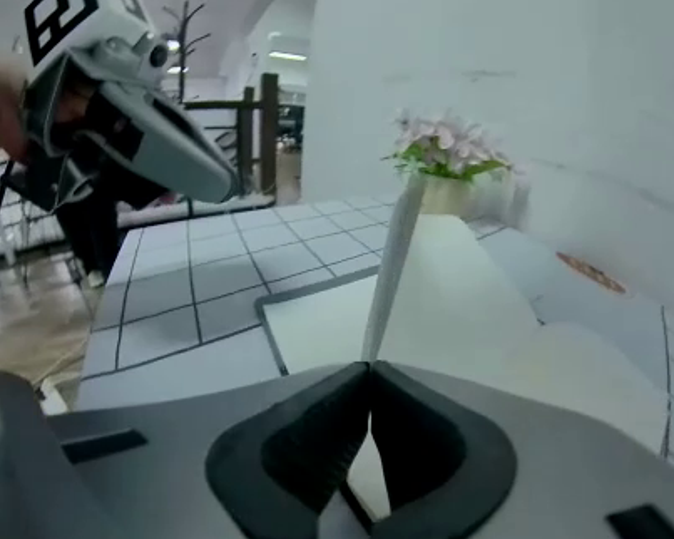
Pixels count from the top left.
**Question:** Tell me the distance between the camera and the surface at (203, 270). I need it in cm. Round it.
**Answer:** about 27 centimetres

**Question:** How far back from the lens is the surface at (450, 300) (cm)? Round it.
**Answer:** about 24 centimetres

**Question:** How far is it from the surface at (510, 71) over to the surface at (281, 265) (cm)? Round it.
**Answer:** about 55 centimetres

